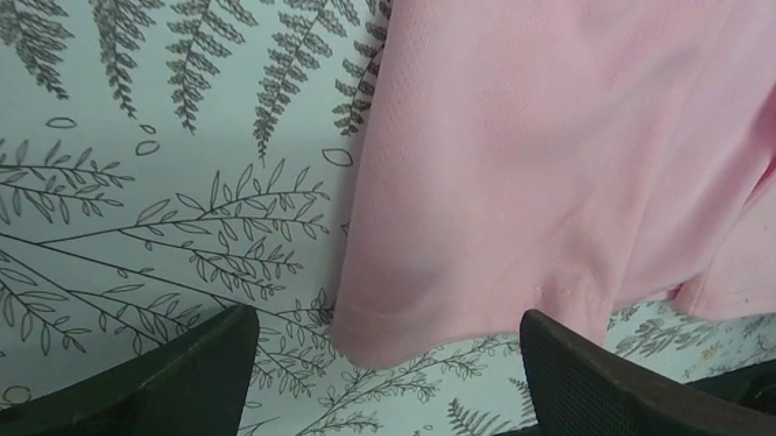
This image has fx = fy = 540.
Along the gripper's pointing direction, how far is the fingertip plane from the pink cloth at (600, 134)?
About 6.5 centimeters.
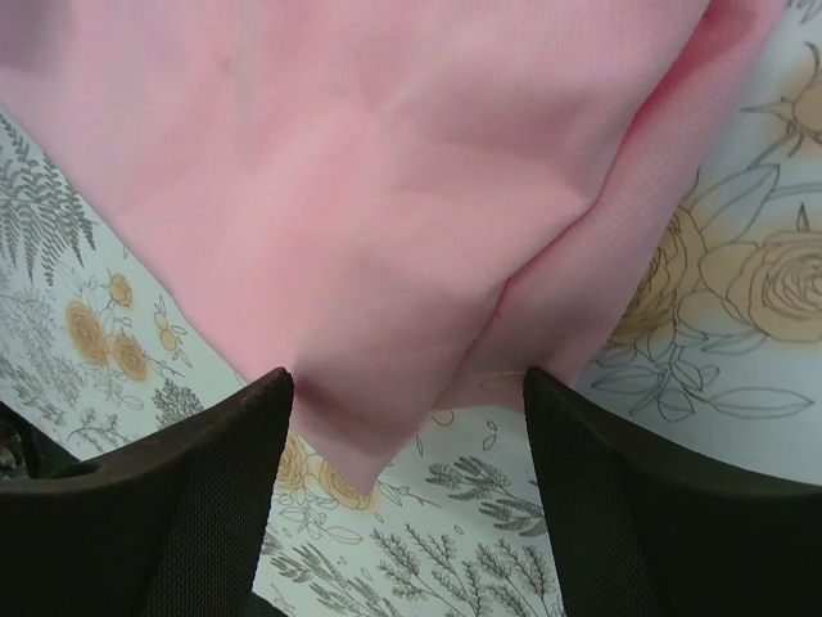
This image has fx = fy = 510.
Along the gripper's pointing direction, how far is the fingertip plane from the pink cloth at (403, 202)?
About 2.5 centimeters.
